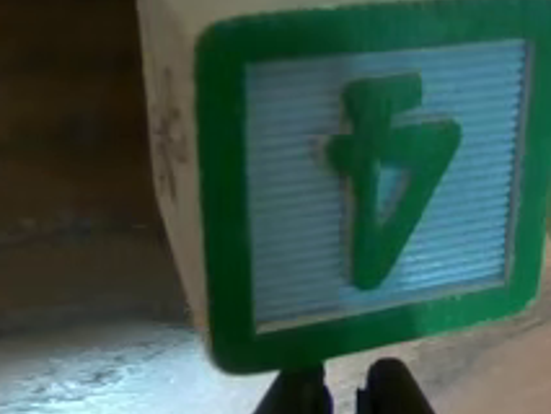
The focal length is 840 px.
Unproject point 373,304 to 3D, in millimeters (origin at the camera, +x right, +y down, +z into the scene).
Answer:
(8, 8, 68)

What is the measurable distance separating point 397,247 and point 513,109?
1.4cm

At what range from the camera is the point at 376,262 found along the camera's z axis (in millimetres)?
66

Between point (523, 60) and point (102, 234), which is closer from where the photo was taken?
point (523, 60)

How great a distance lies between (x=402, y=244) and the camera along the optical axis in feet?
0.216

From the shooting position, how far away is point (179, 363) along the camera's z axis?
10.5 cm

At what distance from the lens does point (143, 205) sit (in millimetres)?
94

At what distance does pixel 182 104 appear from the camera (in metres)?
0.061

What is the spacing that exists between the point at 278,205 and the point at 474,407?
0.074 m

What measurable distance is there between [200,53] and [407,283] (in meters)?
0.026

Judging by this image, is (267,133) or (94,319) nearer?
(267,133)

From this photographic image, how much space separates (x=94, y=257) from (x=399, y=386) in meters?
0.036

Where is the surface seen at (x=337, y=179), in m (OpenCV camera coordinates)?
(0.005, -0.002, 0.062)

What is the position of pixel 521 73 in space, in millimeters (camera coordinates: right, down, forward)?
(19, -10, 61)

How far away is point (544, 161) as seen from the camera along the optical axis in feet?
0.215

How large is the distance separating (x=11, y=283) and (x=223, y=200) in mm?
42

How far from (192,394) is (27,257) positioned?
2.8 centimetres

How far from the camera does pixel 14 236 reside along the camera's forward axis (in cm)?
9.2

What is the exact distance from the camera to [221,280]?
2.50 inches

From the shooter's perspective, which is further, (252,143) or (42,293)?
(42,293)

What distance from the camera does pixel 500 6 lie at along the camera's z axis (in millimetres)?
59
